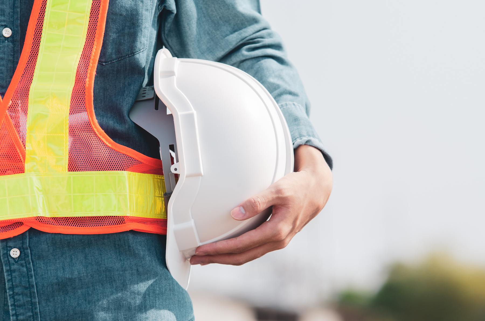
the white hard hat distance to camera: 18.8 inches
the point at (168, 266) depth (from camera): 18.3 inches
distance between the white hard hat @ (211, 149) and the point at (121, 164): 3.9 inches
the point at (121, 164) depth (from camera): 17.6 inches
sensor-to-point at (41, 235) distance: 16.6 inches
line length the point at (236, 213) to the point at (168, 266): 3.8 inches
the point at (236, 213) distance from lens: 18.3 inches
